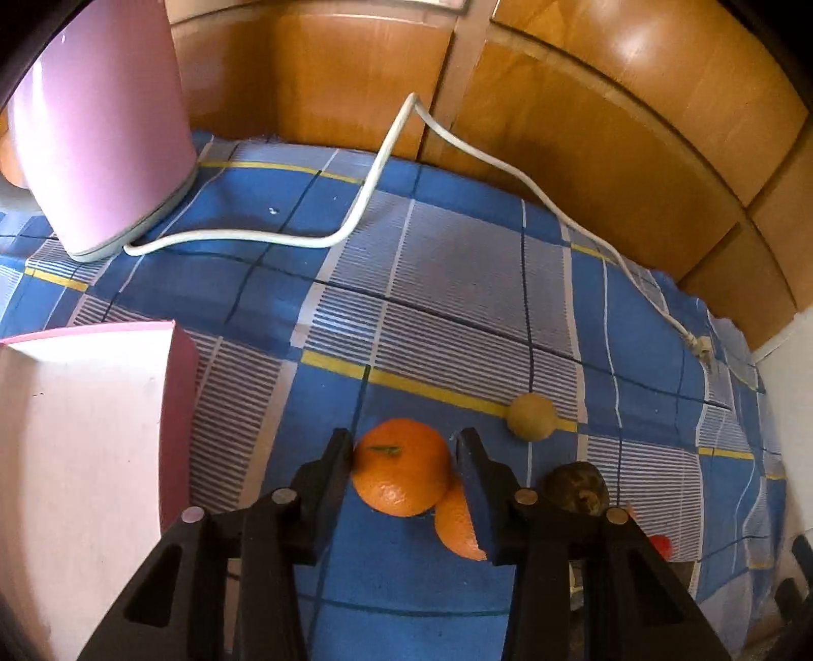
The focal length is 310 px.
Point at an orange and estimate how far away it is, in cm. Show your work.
Pixel: (402, 460)
Edges: (353, 461), (450, 473)
Size in pixels = √((450 - 353)² + (473 - 461)²) = 98 px
True size ≈ 3.3 cm
Distance from the camera = focal length × true size / size in pixels = 310 × 3.3 / 98 = 10.4 cm
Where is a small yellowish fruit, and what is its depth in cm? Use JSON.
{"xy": [532, 418], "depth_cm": 14.6}
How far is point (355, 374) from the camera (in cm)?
15.1
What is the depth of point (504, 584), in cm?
11.9
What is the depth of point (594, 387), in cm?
18.6
